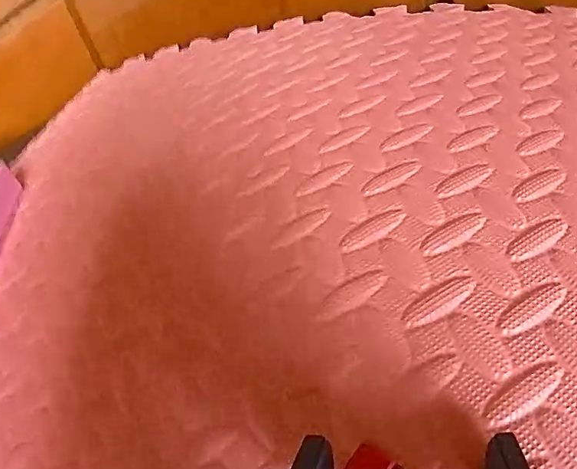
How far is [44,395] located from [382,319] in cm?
15.3

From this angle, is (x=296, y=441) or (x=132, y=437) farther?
(x=132, y=437)

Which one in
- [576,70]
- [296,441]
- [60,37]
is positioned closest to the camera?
[296,441]

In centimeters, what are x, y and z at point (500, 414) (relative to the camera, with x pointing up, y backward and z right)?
(-5.1, -11.7, 5.9)

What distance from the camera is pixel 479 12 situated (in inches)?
12.50

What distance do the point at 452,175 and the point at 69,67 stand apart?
526 mm

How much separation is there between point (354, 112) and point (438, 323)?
144 mm

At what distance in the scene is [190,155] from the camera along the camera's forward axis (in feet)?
0.898

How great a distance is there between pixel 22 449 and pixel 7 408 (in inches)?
1.14

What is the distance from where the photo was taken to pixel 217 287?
0.190 m

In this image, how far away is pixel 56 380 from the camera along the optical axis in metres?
0.187

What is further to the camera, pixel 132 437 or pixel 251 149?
pixel 251 149

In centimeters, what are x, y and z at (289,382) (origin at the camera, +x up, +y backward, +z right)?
(-4.7, -14.8, -0.1)

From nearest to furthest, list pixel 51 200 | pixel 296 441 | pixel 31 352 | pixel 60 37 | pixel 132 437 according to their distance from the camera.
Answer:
pixel 296 441 → pixel 132 437 → pixel 31 352 → pixel 51 200 → pixel 60 37

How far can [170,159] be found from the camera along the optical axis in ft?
0.915

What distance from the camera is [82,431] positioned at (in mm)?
163

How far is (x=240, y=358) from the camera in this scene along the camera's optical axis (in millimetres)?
162

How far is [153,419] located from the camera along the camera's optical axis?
0.156 metres

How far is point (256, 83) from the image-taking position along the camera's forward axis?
316 millimetres

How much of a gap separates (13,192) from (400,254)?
0.308 m

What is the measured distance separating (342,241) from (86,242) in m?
0.152

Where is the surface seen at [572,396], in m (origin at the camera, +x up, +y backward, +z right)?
(-0.046, -0.112, 0.081)

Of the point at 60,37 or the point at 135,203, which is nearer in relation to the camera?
the point at 135,203
